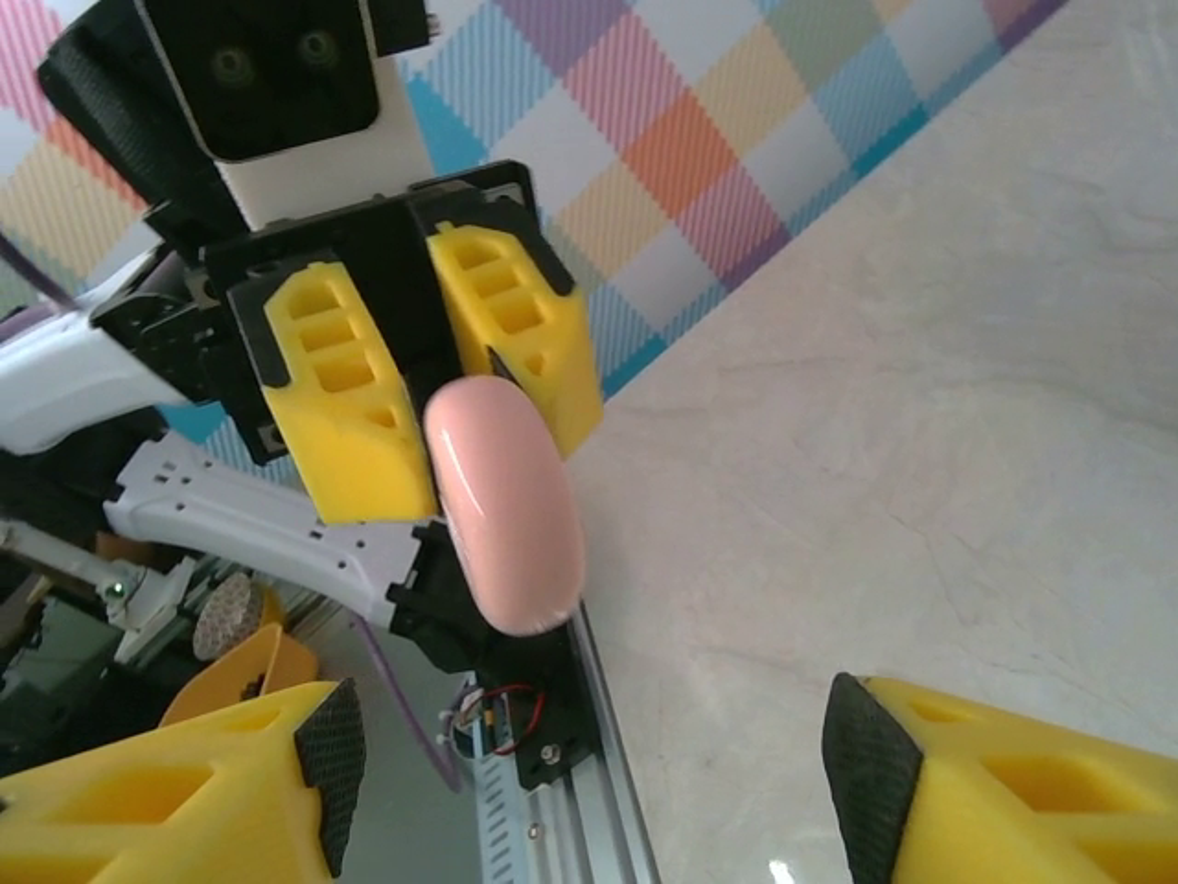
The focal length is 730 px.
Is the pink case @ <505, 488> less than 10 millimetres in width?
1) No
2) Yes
1
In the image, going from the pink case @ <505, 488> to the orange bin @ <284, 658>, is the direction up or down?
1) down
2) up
1
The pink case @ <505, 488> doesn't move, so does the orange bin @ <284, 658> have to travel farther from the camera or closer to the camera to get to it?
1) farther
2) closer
2
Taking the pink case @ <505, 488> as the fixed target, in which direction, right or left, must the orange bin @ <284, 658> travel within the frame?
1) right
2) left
1
